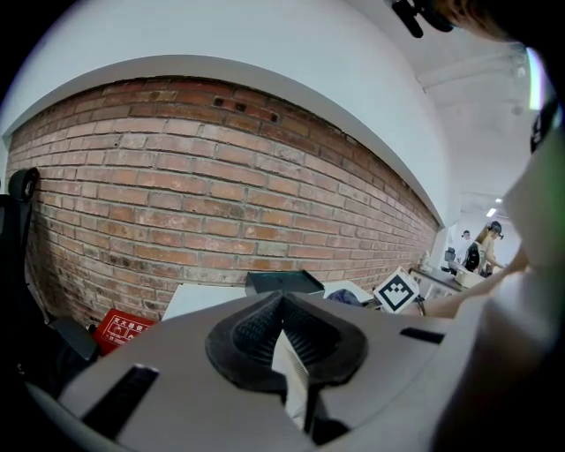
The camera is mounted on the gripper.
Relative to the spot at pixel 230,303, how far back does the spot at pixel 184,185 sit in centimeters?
26.9 cm
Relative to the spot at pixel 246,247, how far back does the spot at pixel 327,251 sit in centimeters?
13.3 cm
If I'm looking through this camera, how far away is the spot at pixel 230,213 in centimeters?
41.1 cm
